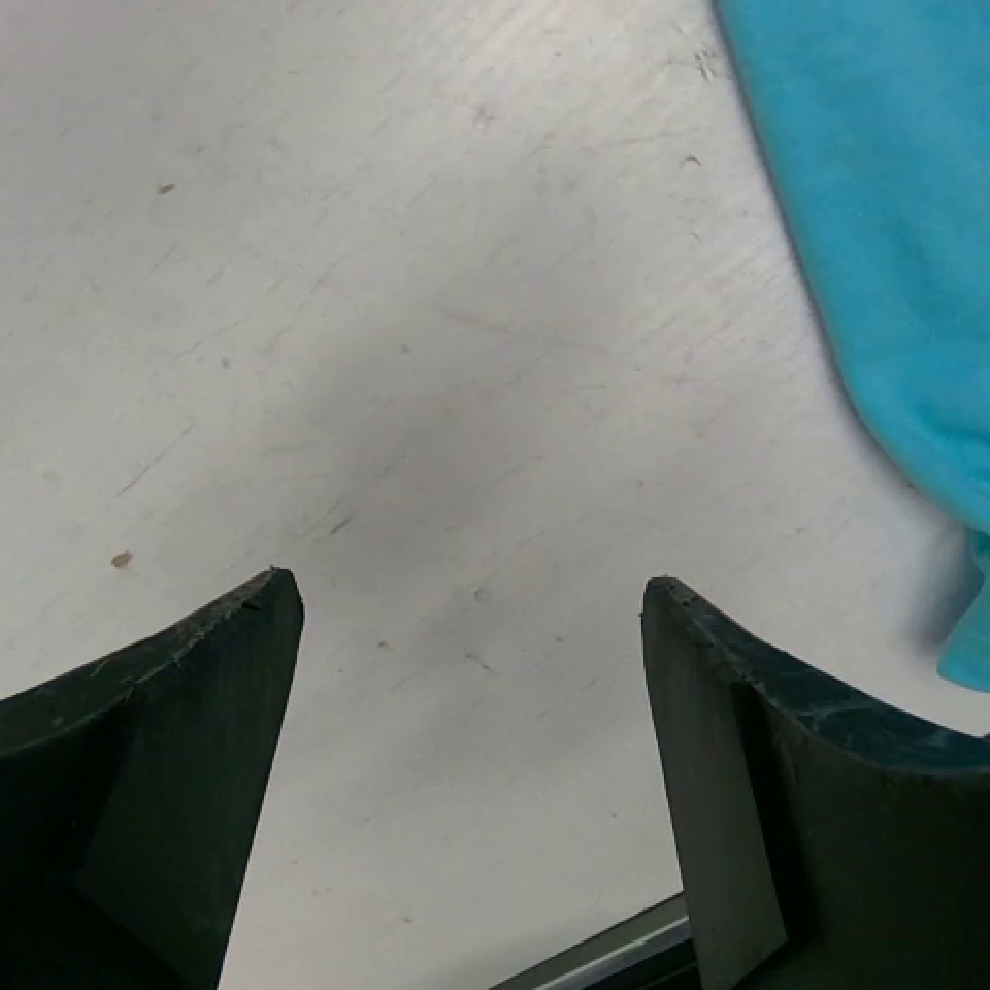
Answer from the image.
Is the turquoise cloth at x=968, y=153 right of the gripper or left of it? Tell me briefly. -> Right, judging by the image.
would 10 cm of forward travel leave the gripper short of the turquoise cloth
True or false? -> false
